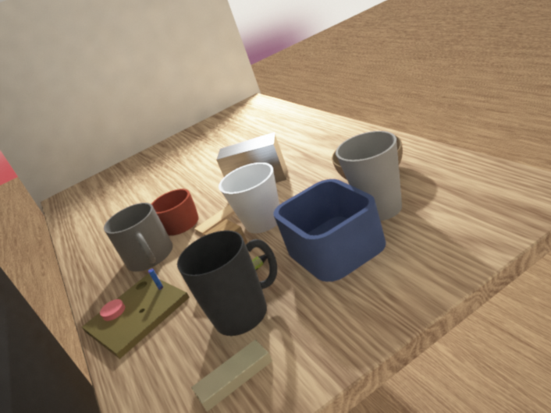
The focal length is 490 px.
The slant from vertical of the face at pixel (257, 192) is 8 deg.
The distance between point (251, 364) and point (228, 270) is 0.103 metres.
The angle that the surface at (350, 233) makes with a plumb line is 0 deg.
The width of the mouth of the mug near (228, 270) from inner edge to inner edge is 0.078 metres.
